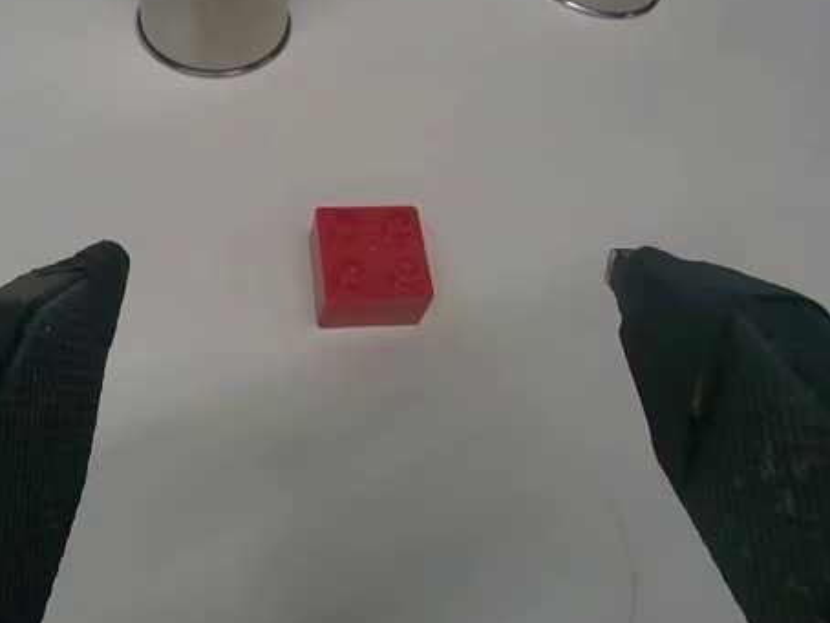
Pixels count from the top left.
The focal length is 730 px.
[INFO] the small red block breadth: 0.032 m.
